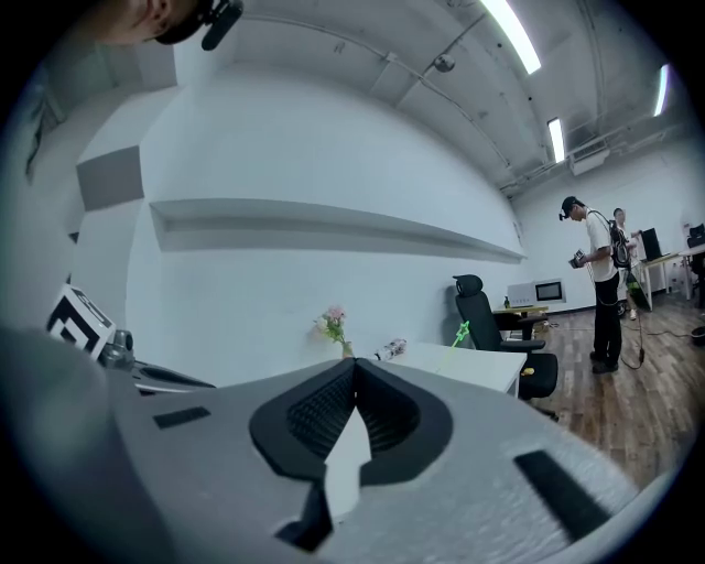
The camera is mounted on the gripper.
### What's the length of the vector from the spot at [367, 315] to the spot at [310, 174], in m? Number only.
0.771

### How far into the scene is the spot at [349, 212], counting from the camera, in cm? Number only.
79.1

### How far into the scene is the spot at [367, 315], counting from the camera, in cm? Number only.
86.9

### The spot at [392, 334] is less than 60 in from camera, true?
yes

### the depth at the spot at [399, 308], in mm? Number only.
976

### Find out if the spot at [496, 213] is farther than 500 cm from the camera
no

